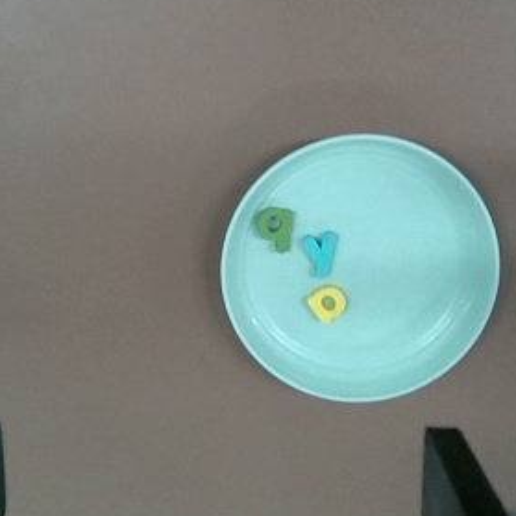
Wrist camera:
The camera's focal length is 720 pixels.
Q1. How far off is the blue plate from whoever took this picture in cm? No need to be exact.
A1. 53 centimetres.

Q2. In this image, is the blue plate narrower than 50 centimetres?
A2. Yep.

